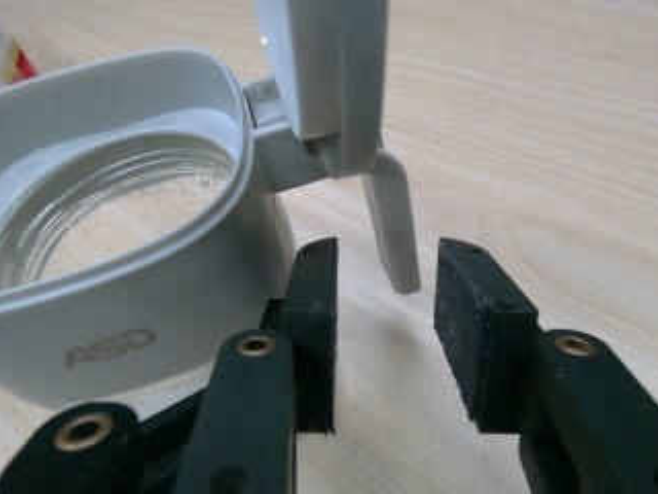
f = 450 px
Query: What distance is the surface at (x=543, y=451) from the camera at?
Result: Roughly 2.6 inches.
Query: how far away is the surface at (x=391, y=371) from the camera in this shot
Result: Roughly 6.4 inches.
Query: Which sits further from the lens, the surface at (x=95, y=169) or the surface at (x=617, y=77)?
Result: The surface at (x=617, y=77).
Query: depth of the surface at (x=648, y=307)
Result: Roughly 6.4 inches.
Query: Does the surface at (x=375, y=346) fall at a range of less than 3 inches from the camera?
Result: No.
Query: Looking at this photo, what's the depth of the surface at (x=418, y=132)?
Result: Roughly 9.6 inches.
